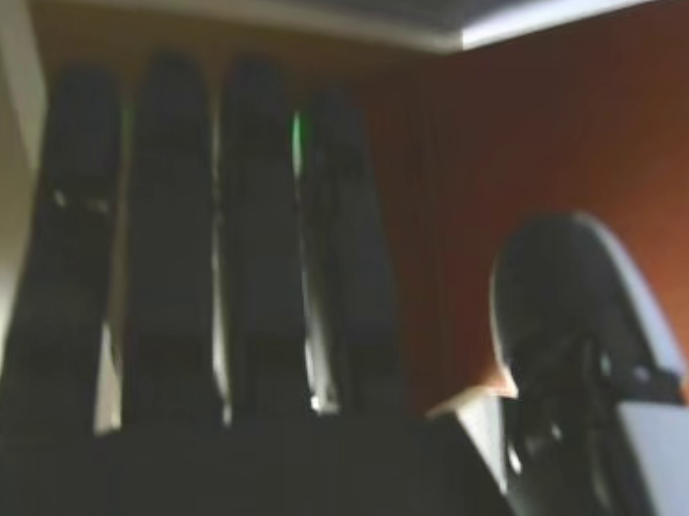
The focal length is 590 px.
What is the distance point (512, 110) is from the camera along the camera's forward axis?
1.282 ft

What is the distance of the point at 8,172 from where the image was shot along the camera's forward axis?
255 millimetres

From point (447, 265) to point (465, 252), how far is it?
0.69 inches

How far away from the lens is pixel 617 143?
1.130ft

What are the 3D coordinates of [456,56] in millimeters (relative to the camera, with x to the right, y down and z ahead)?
(76, -134, 415)

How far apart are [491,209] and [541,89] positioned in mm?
81

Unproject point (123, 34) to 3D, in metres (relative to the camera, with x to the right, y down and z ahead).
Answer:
(-0.094, -0.094, 0.269)

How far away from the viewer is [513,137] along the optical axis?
0.39 metres

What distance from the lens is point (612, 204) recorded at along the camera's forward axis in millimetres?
349

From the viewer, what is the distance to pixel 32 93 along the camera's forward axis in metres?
0.24

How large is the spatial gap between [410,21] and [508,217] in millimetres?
139

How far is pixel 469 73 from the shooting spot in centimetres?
40.8

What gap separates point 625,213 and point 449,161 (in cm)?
12.9

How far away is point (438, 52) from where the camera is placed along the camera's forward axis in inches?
16.52

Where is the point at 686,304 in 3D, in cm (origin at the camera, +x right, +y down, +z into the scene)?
(19.4, 2.5, 32.2)

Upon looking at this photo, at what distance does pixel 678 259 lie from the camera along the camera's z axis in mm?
324
